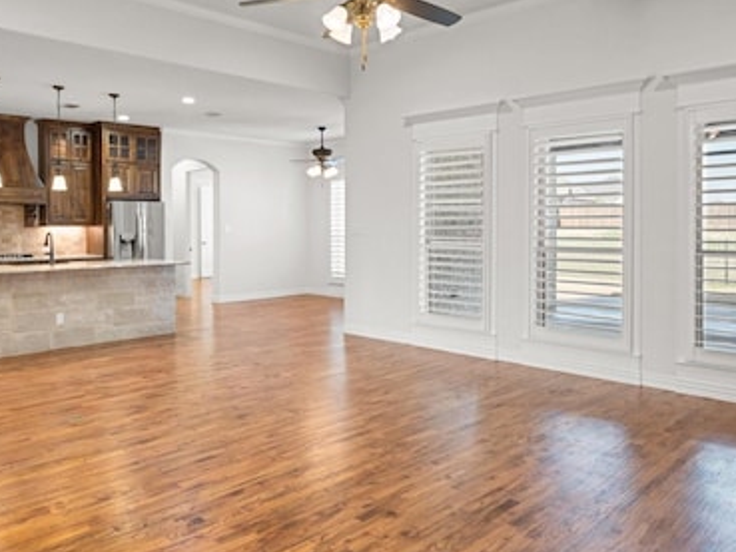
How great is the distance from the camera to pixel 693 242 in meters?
5.13

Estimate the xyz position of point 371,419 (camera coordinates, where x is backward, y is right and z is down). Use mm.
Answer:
(-4435, 10, 950)

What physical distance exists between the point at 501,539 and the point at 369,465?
3.09 ft

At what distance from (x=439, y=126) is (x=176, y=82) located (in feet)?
9.02

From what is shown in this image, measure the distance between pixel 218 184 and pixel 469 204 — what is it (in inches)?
232

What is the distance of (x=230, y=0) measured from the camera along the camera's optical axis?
18.0 ft

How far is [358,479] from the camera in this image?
11.2ft

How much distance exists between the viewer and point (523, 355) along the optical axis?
619cm

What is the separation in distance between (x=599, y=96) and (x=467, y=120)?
1.27m

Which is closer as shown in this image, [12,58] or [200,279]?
[12,58]

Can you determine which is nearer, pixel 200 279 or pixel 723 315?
pixel 723 315

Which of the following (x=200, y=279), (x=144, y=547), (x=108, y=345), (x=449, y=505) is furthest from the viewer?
(x=200, y=279)

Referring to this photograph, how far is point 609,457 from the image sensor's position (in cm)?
387

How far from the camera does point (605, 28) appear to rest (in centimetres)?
545

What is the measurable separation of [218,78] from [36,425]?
3707mm

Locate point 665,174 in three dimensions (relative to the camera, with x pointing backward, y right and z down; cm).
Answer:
(-526, 229, -81)

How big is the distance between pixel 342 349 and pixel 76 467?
3.57m

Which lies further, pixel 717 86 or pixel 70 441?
pixel 717 86

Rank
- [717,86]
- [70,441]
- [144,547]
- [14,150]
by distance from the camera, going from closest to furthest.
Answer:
1. [144,547]
2. [70,441]
3. [717,86]
4. [14,150]

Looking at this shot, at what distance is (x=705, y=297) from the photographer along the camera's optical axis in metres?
5.13

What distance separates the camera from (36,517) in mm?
2865

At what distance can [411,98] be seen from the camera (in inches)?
267

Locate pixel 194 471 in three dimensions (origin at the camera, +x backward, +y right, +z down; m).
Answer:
(-3.45, -0.93, 1.03)
